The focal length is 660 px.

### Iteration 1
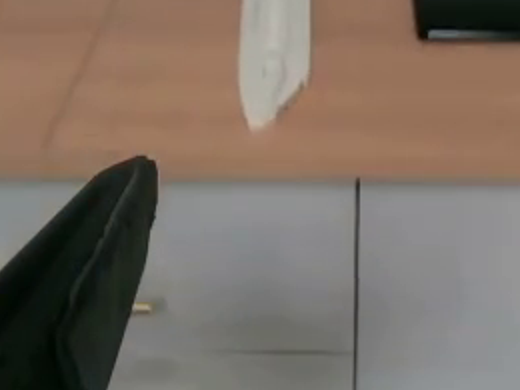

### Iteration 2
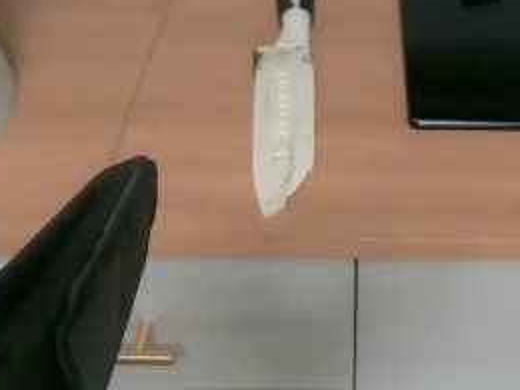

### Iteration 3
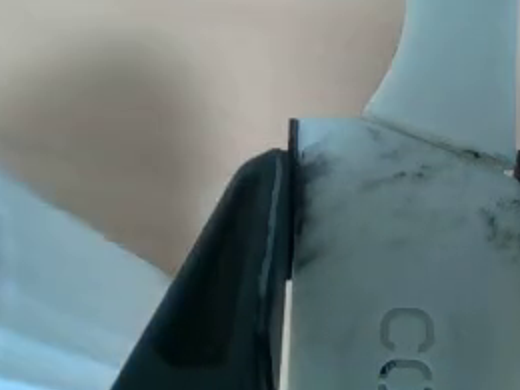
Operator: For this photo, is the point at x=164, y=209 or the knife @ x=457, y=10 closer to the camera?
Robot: the knife @ x=457, y=10
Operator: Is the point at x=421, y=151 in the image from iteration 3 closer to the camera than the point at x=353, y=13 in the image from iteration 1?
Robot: yep
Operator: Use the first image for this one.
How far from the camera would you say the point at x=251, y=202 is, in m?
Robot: 0.379 metres
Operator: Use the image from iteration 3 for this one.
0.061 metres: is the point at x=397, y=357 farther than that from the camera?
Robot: yep
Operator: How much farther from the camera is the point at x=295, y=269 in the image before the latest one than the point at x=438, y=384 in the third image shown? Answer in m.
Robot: 0.313 metres
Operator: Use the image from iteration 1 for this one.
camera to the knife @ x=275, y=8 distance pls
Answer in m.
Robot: 0.398 metres
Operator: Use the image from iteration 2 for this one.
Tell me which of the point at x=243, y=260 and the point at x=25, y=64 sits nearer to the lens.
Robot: the point at x=243, y=260
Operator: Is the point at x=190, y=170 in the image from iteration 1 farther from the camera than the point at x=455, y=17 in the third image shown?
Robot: yep
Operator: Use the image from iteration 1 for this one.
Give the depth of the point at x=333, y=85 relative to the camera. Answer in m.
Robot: 0.368 metres
